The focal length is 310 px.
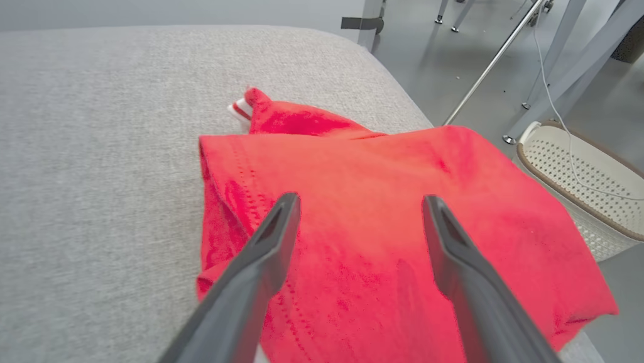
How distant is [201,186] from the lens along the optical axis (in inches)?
7.09

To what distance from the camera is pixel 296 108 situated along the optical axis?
186 mm

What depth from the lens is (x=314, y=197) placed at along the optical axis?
0.484ft

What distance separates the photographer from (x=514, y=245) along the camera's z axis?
151 millimetres

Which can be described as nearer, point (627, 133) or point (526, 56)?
point (627, 133)

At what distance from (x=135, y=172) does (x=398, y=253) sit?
14.9 centimetres

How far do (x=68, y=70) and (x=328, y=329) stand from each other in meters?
0.260

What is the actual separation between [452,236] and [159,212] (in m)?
0.144

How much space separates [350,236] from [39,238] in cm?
14.2

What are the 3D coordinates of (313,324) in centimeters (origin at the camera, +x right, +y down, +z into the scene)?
(-0.3, 5.3, 11.6)

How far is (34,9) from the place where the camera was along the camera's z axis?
42.5cm

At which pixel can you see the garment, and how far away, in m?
(387, 163), 0.183 m

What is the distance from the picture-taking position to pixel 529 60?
1.535 metres

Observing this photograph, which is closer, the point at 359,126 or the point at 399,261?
the point at 399,261

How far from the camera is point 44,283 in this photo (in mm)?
137

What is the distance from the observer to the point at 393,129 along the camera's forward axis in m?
0.255

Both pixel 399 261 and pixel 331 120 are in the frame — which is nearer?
pixel 399 261

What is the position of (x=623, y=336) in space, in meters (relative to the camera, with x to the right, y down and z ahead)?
(0.755, 0.393, 0.692)

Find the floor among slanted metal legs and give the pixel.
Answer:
[581,36]

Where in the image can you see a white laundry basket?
(594, 189)
